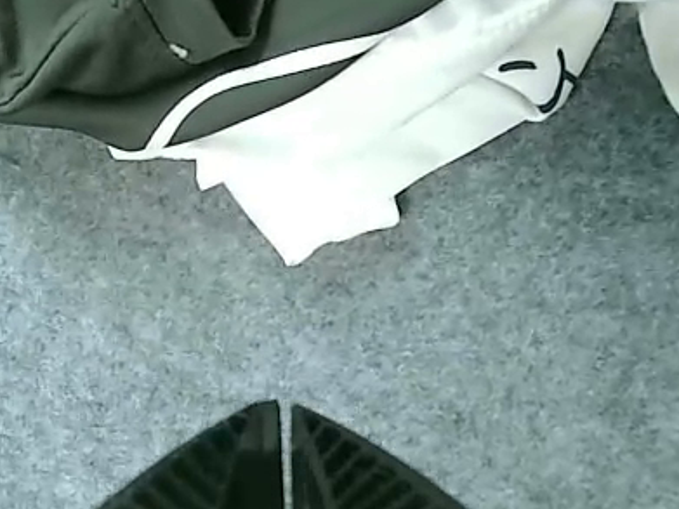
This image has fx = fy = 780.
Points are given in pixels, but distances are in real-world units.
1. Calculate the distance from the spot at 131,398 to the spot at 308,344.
approximately 6.8 cm
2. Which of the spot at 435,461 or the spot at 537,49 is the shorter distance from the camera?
the spot at 537,49
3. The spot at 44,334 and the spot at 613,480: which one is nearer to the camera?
the spot at 613,480
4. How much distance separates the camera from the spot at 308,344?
approximately 25.4 cm
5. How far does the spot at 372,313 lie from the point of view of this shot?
approximately 24.9 cm
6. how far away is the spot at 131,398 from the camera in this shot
approximately 27.1 cm
